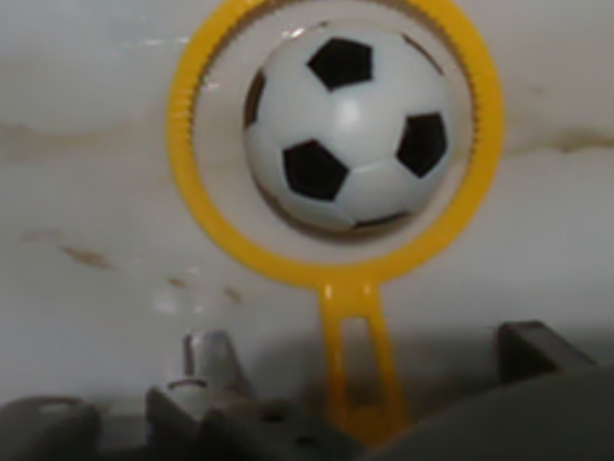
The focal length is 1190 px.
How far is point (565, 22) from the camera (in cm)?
21.4
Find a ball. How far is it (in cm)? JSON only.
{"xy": [346, 101], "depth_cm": 18.4}
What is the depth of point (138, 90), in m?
0.22
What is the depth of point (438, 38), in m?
0.21
